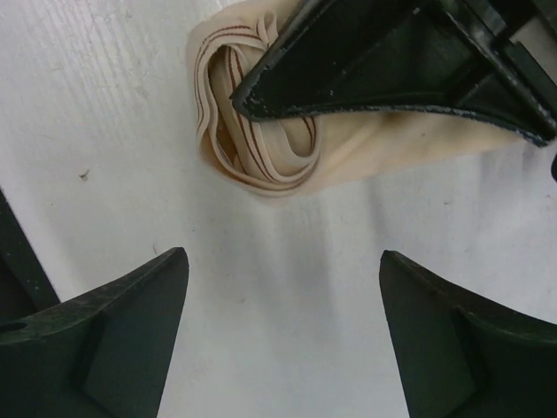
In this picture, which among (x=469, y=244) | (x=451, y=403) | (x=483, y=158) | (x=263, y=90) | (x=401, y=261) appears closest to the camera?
(x=451, y=403)

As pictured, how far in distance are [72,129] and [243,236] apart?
95 millimetres

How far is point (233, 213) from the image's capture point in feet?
0.664

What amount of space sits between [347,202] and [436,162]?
53mm

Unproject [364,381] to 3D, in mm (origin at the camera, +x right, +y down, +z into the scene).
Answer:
(61, 122, 269)

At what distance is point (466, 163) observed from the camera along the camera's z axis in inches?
8.32

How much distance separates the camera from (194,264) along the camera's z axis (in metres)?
0.211

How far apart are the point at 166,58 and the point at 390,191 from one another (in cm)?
13.1

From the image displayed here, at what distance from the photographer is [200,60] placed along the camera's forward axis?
149 mm

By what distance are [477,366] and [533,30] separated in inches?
3.96

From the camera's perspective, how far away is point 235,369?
0.246 metres

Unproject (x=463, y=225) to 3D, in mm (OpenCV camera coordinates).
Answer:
(112, 10, 228)

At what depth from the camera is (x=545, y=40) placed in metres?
0.113

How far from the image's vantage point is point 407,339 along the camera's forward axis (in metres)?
0.113

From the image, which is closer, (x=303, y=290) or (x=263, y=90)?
(x=263, y=90)

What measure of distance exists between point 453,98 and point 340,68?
43 mm

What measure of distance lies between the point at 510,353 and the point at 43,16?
191mm

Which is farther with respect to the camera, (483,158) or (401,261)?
(483,158)

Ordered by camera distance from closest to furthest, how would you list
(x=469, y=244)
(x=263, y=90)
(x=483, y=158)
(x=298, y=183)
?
(x=263, y=90) < (x=298, y=183) < (x=483, y=158) < (x=469, y=244)

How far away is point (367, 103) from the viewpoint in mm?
145

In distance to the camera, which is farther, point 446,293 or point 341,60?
point 341,60

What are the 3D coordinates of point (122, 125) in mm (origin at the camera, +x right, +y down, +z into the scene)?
(-71, -38, 177)

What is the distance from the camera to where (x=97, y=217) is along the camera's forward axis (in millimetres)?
192
